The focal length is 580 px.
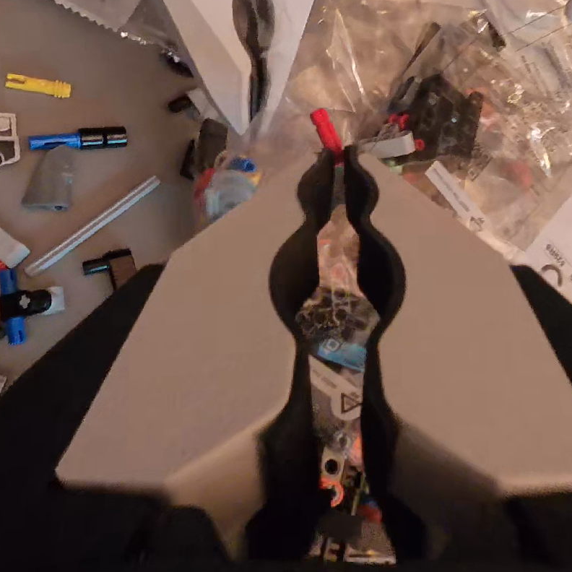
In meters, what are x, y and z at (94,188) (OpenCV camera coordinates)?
(-0.068, -0.039, 0.217)

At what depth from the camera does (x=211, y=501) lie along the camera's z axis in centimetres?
7.1

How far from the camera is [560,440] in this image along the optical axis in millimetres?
68

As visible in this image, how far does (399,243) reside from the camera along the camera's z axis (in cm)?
9.8

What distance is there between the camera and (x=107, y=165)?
0.220 meters

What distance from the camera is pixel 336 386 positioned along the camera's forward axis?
0.209m

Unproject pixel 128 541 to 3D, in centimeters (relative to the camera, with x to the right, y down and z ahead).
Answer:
(-1.5, 2.4, 6.4)

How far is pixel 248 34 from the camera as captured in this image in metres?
0.174

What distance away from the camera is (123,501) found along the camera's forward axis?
6.7cm

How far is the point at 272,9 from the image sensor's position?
0.163 m

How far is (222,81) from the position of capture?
16.8 centimetres
